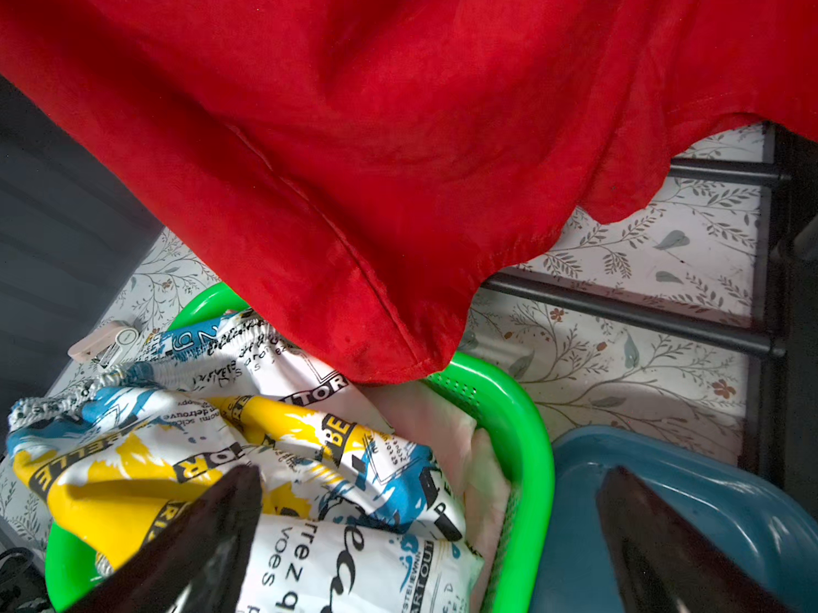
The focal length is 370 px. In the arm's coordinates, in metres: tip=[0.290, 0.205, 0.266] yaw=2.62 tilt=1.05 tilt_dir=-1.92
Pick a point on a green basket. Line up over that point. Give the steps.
Green basket: pixel (473, 384)
Spot straight below the gripper: (511, 511)
Gap right in the image: about -0.019 m
Gap up in the image: about 0.075 m
Image right, in the arm's axes = (cos(yaw), sin(yaw)) = (cos(2.62), sin(2.62)) = (-0.867, 0.498)
Image up, in the arm's axes = (-sin(yaw), cos(yaw)) = (-0.498, -0.867)
Move = gap right * image right + gap up * image up = -0.019 * (-0.867, 0.498) + 0.075 * (-0.498, -0.867) = (-0.021, -0.074) m
Target = tip + move = (0.290, 0.205) + (-0.021, -0.074) = (0.269, 0.131) m
Length of the move = sqrt((-0.021)^2 + (-0.074)^2) = 0.077 m
Lined up to begin with (within 0.02 m)? 0.077 >= 0.02, so no
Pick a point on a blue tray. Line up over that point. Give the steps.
Blue tray: pixel (753, 522)
Spot straight below the gripper: (511, 511)
Gap right in the image: about 0.151 m
Gap up in the image: about -0.003 m
Image right, in the arm's axes = (cos(yaw), sin(yaw)) = (cos(2.62), sin(2.62)) = (-0.867, 0.498)
Image up, in the arm's axes = (-sin(yaw), cos(yaw)) = (-0.498, -0.867)
Move = gap right * image right + gap up * image up = 0.151 * (-0.867, 0.498) + (-0.003) * (-0.498, -0.867) = (-0.129, 0.078) m
Target = tip + move = (0.290, 0.205) + (-0.129, 0.078) = (0.161, 0.283) m
Length of the move = sqrt((-0.129)^2 + 0.078^2) = 0.151 m
Lined up to begin with (within 0.02 m)? 0.151 >= 0.02, so no
